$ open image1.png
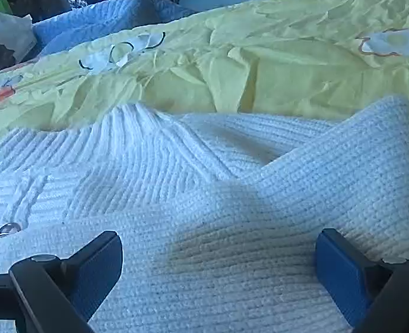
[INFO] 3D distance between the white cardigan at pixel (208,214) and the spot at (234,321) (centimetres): 4.9
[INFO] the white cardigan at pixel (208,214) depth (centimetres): 17.4
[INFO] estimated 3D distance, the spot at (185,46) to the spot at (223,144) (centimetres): 20.6
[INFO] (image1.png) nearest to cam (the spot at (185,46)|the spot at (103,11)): spot at (185,46)
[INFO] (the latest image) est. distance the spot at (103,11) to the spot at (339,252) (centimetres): 68.5
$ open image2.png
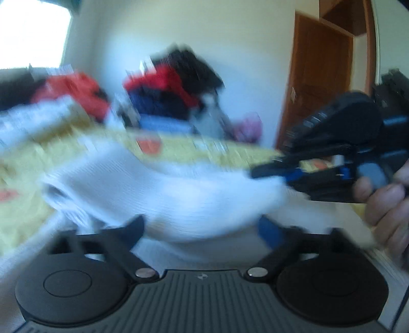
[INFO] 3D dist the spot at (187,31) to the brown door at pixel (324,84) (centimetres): 181.3
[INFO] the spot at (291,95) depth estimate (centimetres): 196.4
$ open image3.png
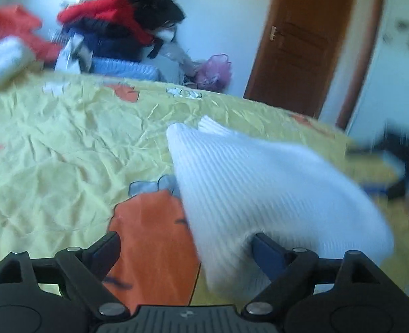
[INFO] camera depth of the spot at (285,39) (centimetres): 215.4
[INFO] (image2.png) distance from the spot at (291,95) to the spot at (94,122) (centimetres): 210.0
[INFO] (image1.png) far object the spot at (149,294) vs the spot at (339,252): spot at (149,294)
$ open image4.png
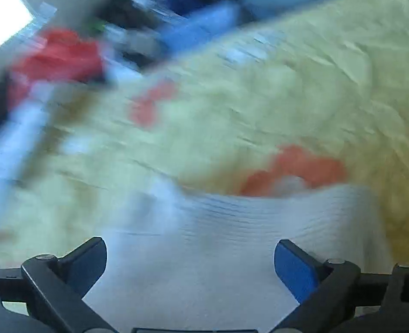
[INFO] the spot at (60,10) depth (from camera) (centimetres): 227.1
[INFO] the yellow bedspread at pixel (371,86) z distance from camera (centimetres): 28.3
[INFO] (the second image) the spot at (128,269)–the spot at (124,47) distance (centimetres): 278.6
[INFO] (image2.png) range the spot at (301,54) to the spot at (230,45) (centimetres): 88.8
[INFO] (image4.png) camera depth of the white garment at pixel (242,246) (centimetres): 19.3
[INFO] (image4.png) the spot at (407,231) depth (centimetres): 17.9
